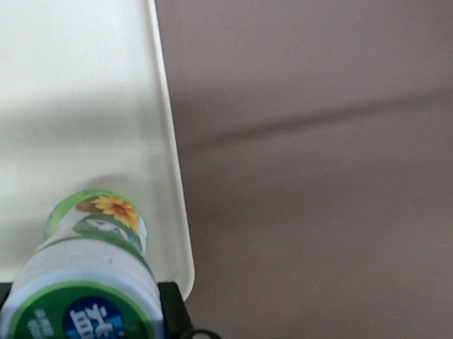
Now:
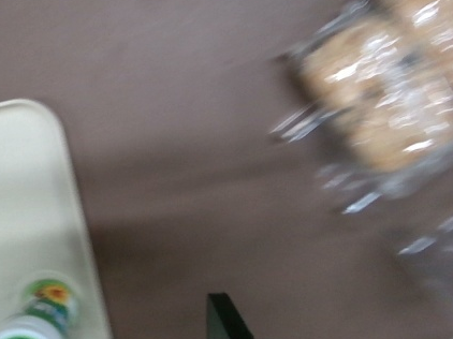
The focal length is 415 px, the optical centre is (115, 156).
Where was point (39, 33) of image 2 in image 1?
out of view
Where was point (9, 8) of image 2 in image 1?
out of view
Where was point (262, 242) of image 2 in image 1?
[418, 116]
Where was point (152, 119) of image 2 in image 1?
out of view
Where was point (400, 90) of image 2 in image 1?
out of view
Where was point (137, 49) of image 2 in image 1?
out of view
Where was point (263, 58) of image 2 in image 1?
out of view
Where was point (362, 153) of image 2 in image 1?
out of view
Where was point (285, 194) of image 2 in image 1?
out of view
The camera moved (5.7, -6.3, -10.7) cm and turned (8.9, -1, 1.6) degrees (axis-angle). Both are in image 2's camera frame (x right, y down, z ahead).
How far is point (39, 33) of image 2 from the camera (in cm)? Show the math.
In image 1: out of view, so can't triangulate
Depth by eye ≈ 33.1 cm
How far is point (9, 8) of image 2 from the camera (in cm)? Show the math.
In image 1: out of view, so can't triangulate
Depth by eye ≈ 33.0 cm
